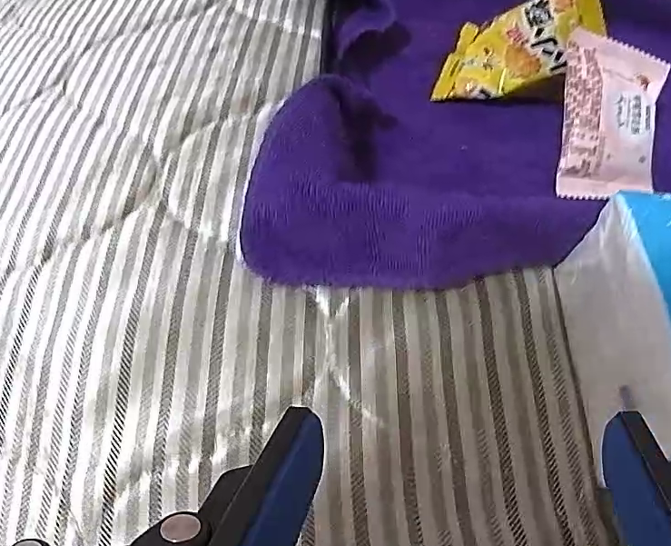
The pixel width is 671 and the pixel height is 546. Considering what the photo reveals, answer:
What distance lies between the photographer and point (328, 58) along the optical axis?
0.228 metres

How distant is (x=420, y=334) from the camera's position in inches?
7.55

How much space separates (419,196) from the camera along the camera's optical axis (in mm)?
176

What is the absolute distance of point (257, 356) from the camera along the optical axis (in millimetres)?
186

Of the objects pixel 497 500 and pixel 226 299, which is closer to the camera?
pixel 497 500

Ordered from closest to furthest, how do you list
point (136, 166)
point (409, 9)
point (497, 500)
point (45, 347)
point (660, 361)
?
1. point (660, 361)
2. point (497, 500)
3. point (45, 347)
4. point (136, 166)
5. point (409, 9)

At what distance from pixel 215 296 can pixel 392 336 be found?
0.064 metres

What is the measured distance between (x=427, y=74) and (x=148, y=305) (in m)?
0.173

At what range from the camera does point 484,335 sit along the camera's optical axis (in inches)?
7.57

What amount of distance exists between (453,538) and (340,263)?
97mm

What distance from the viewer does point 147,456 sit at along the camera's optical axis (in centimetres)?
16.4

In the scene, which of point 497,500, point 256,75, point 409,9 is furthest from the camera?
point 409,9

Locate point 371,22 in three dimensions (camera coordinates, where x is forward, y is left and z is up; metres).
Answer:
(0.254, -0.013, 0.122)

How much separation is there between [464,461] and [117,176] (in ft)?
0.587

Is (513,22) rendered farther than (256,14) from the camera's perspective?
No

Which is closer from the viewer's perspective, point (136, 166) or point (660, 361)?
point (660, 361)

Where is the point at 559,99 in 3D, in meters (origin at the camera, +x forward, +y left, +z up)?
(0.257, -0.110, 0.089)

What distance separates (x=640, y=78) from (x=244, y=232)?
0.192 meters

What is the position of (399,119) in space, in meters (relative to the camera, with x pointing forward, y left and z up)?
(0.246, -0.028, 0.069)

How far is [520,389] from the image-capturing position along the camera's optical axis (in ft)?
0.597

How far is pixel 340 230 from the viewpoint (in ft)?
0.598

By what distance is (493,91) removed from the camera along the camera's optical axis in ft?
0.795

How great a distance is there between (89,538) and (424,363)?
12.6cm
